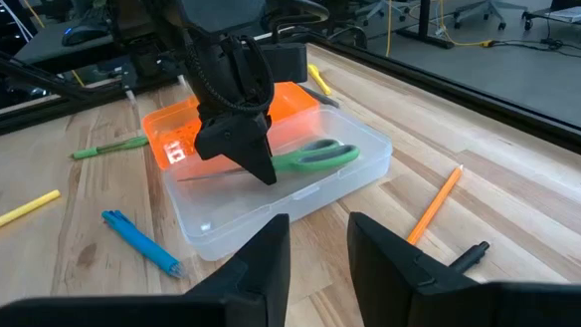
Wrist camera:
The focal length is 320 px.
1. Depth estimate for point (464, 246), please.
Approximately 254mm
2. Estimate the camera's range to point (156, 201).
Approximately 363mm
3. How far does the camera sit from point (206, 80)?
Approximately 280mm
